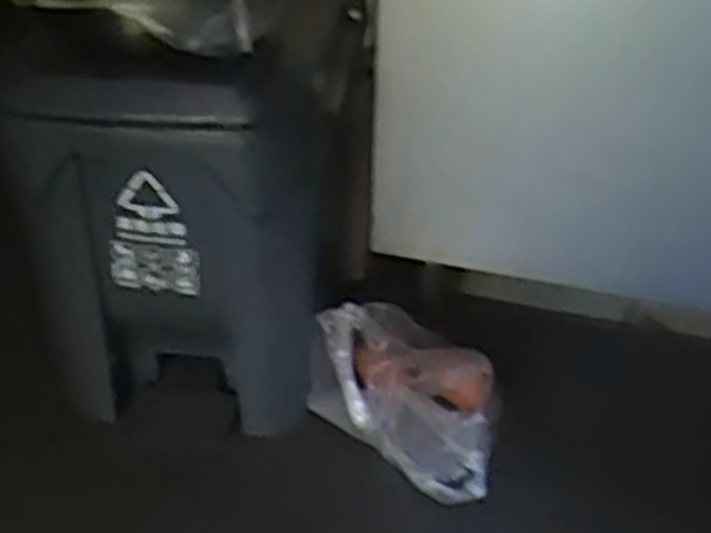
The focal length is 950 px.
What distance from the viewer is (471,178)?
1083mm

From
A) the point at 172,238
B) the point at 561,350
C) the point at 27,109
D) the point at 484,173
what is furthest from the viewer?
the point at 561,350

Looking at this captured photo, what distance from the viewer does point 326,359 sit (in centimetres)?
99.0

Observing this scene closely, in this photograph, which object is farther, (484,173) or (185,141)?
(484,173)

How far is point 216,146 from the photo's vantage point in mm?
888

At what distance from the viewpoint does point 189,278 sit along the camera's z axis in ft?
3.303

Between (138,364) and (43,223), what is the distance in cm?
22.9

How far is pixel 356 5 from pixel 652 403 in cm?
72.2

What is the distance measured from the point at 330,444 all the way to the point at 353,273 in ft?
1.057

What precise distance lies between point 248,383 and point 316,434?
3.92 inches

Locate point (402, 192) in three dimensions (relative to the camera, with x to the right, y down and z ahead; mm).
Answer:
(56, -88, 1130)

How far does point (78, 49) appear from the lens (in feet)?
2.944

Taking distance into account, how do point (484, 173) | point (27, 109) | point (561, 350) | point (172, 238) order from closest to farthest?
1. point (27, 109)
2. point (172, 238)
3. point (484, 173)
4. point (561, 350)

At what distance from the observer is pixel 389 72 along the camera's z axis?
3.312 feet

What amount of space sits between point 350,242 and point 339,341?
1.076 ft

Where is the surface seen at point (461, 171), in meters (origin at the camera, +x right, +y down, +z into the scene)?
(0.120, -0.108, 1.071)

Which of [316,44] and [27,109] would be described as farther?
[316,44]

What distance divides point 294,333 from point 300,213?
0.143 meters

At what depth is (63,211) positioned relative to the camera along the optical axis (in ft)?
3.202

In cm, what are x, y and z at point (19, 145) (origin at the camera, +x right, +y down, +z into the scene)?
(-32.7, -11.8, 91.7)

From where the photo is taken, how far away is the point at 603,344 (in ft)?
4.437

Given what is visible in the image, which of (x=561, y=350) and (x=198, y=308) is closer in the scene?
(x=198, y=308)

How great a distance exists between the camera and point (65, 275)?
40.53 inches
